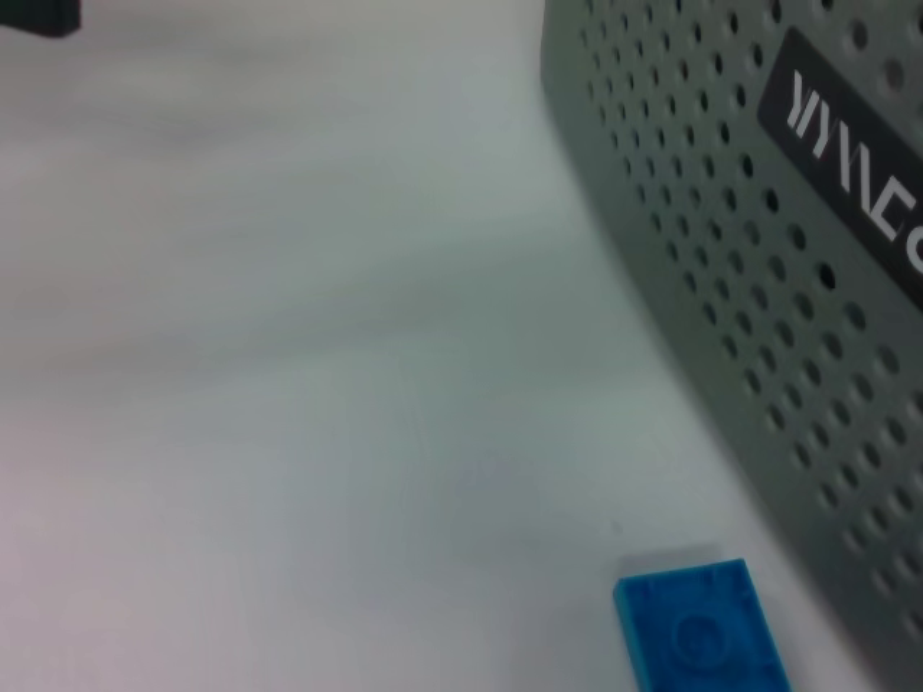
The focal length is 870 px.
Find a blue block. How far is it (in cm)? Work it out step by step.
Location: (694, 623)
Opposite edges: (628, 647), (766, 625)
Apparent size = sqrt((766 - 628)^2 + (647 - 625)^2) = 140 px
Real size: about 3.3 cm
Distance = focal length * real size / apparent size = 870 * 3.3 / 140 = 20.5 cm
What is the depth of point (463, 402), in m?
0.249
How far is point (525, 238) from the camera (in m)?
0.285
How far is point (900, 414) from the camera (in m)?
0.168
